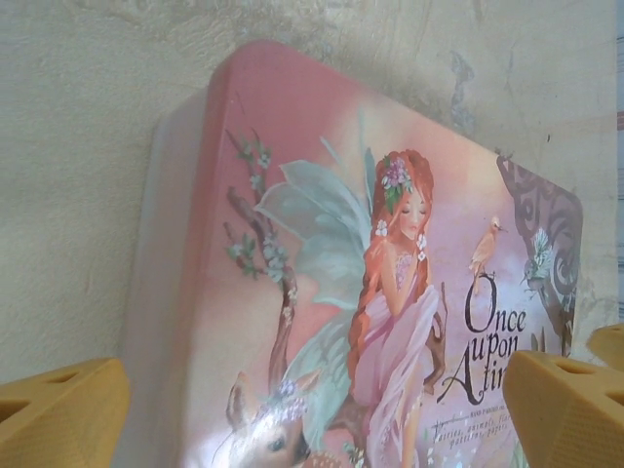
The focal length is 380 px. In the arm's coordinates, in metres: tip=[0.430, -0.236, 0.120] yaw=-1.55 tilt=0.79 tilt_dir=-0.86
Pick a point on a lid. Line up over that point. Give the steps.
Lid: pixel (331, 253)
Spot straight below the gripper: (275, 356)
Offset right in the image ≈ 0.021 m
Offset up in the image ≈ 0.030 m
Image right, in the arm's axes = (cos(yaw), sin(yaw)) = (cos(-1.55), sin(-1.55)) = (0.021, -1.000)
Image up, in the arm's axes = (-sin(yaw), cos(yaw)) = (1.000, 0.021)
Move = offset right × image right + offset up × image up = 0.021 × (0.021, -1.000) + 0.030 × (1.000, 0.021) = (0.030, -0.020) m
New position = tip + move = (0.430, -0.236) + (0.030, -0.020) = (0.460, -0.256) m
Distance to move = √(0.030² + (-0.020)²) = 0.036 m
Lined up before the move (within 0.02 m)? 0.036 ≥ 0.02, so no
